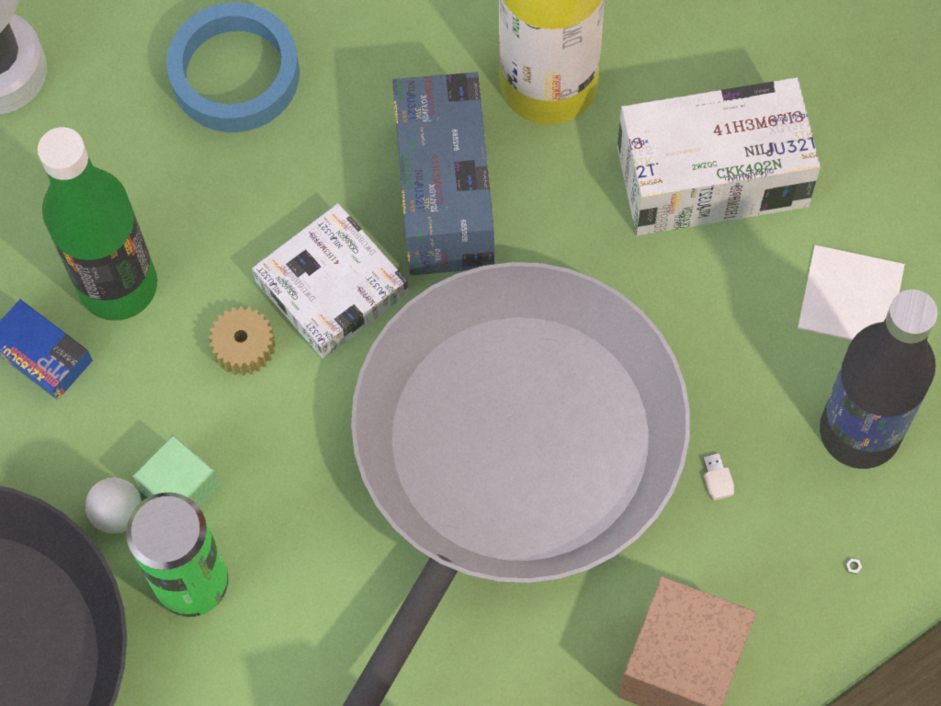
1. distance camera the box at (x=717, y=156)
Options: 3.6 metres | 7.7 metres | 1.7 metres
1.7 metres
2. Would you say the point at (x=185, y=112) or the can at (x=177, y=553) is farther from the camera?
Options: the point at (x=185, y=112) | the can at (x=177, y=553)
the point at (x=185, y=112)
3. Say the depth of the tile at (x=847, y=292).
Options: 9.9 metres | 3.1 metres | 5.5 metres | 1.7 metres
1.7 metres
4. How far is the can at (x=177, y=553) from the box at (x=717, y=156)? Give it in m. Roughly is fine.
0.5 metres
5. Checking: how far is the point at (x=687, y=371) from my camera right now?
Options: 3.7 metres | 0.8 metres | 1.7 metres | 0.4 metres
1.7 metres
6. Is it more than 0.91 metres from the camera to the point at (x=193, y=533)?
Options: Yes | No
Yes
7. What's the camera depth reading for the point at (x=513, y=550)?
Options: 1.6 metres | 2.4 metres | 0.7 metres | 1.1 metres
1.6 metres
